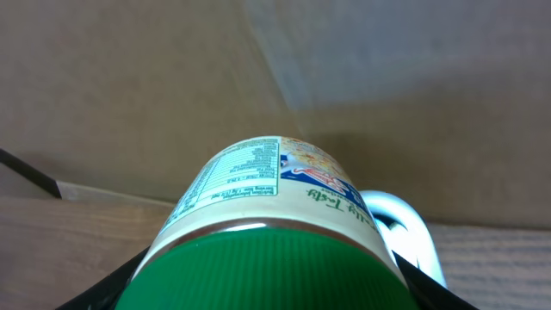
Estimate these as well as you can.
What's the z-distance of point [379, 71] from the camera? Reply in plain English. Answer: Point [379, 71] sits 12.5 centimetres from the camera.
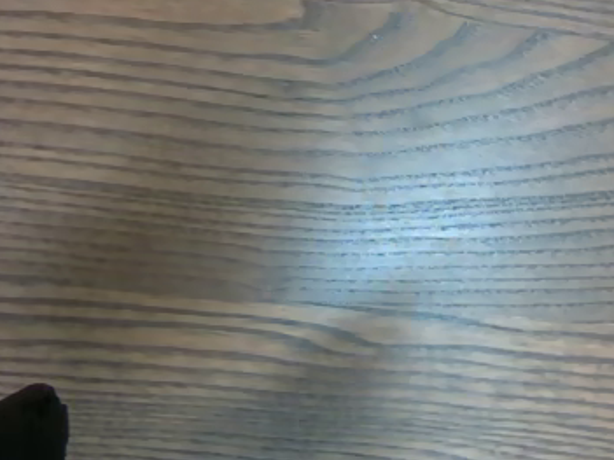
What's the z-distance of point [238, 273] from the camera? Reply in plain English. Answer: Point [238, 273] sits 22.6 centimetres from the camera.
